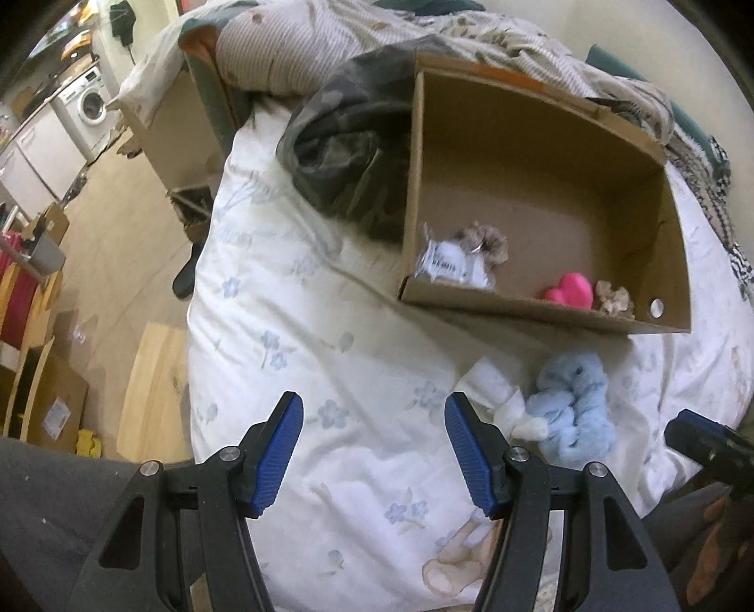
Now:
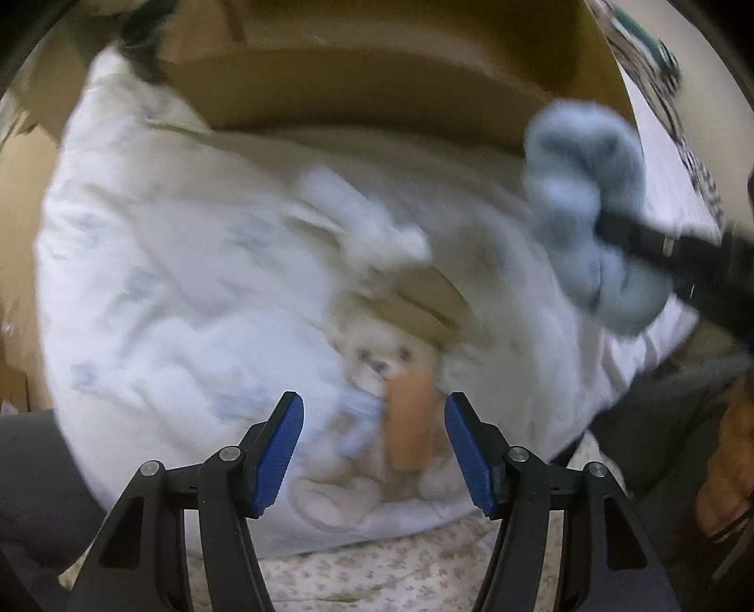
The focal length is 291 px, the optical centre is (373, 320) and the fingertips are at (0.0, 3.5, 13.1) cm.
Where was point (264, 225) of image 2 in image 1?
[441, 395]
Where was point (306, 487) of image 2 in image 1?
[433, 566]
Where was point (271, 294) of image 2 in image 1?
[439, 442]
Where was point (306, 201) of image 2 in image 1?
[473, 384]
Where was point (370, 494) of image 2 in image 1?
[473, 572]
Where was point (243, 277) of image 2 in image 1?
[422, 428]
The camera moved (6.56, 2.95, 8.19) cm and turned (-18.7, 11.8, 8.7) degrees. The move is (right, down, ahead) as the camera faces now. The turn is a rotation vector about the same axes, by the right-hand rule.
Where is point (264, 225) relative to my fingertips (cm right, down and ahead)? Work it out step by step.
Same point in image 1: (441, 395)
Lens distortion: too large to triangulate
Depth by eye ≈ 14.2 cm
Right of the camera ≈ -5.8 cm
Down from the camera ≈ -5.1 cm
From the fingertips = (right, down, depth) - fingertips = (-5.8, -5.1, 14.2) - (0.0, 3.5, 13.1) = (-5.8, -8.6, 1.1) cm
Would closing now pinch that exact spot? no
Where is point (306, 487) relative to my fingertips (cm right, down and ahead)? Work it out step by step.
Same point in image 1: (433, 566)
Lens distortion: too large to triangulate
Depth by eye ≈ 13.1 cm
Right of the camera ≈ -3.5 cm
Down from the camera ≈ 8.7 cm
From the fingertips = (right, down, depth) - fingertips = (-3.5, 8.7, 13.1) - (0.0, 3.5, 13.1) = (-3.5, 5.2, 0.0) cm
Would closing now pinch that exact spot? no
